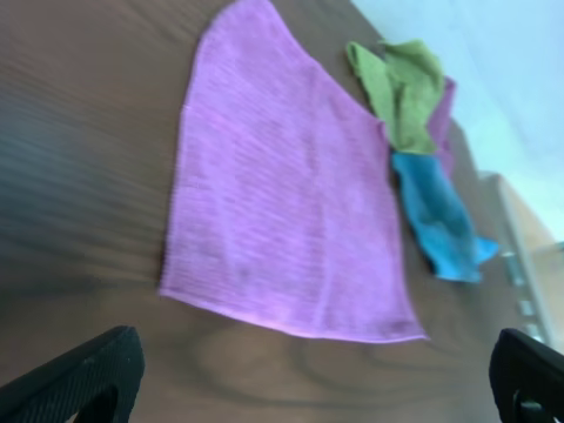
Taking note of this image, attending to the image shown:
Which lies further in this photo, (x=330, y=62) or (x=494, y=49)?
(x=494, y=49)

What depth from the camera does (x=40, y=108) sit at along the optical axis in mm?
202

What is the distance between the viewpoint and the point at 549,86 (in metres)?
0.975

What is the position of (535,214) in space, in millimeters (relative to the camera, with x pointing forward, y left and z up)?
(1607, -1129, -13)

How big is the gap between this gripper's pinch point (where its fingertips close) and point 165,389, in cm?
13.9

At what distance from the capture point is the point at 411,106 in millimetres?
617

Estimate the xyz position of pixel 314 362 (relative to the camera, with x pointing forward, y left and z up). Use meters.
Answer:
(0.291, -0.025, -0.116)

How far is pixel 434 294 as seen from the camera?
1.655 feet

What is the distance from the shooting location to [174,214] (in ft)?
0.788

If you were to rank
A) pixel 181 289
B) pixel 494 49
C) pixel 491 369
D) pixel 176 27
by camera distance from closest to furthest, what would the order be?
pixel 491 369 → pixel 181 289 → pixel 176 27 → pixel 494 49

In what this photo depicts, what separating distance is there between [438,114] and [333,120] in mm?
331

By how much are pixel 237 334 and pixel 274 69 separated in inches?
10.20

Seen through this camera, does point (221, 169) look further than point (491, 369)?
Yes

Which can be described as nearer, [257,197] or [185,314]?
[185,314]

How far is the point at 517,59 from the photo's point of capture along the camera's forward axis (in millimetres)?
893

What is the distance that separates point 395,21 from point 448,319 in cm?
60.8

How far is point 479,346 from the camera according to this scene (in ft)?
1.894

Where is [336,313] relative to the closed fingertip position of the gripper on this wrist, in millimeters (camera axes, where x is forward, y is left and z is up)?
(225, -40, -52)

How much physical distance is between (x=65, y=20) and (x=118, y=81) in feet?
0.135

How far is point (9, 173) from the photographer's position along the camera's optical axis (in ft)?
0.601

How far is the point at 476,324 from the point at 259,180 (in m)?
0.489

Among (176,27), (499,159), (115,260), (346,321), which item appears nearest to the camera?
(115,260)

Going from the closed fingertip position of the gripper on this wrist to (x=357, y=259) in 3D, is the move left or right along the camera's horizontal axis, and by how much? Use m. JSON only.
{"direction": "right", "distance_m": 0.069}

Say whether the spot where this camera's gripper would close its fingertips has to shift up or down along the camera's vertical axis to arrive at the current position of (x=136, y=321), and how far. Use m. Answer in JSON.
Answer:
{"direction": "down", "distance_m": 0.023}

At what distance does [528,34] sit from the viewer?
32.92 inches

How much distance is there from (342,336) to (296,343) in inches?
1.98

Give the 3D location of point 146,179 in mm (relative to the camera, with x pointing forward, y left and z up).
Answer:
(235, 80, 19)
